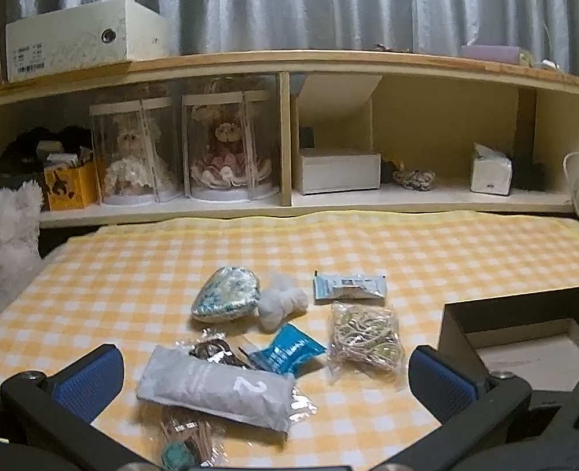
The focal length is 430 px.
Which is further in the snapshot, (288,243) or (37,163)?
(37,163)

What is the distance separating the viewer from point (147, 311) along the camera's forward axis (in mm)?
515

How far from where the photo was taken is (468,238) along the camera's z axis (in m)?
0.723

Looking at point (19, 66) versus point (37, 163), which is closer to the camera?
point (19, 66)

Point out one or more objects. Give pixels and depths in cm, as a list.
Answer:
- pale blue packet [348,287]: 55.3 cm
- silver-blue patterned pouch [225,296]: 49.2 cm
- yellow checked cloth [163,271]: 61.0 cm
- teal packet [289,350]: 44.5 cm

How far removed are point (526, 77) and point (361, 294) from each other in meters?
0.576

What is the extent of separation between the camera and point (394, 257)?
66.7cm

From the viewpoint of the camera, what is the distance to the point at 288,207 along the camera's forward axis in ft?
2.633

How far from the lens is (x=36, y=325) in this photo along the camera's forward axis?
0.454 meters

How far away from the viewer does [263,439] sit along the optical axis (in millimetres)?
351

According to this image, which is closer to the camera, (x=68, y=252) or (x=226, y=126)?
(x=68, y=252)

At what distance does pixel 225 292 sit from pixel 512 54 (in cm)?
72.3

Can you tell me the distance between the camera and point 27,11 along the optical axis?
2.943 feet

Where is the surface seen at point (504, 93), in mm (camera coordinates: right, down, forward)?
(562, -371, 986)

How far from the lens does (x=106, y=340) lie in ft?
1.480

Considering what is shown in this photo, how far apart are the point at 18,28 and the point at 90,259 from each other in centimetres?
47.2

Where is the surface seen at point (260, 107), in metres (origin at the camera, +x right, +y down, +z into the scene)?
(-0.055, -0.247, 0.808)

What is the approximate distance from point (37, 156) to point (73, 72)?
0.920ft
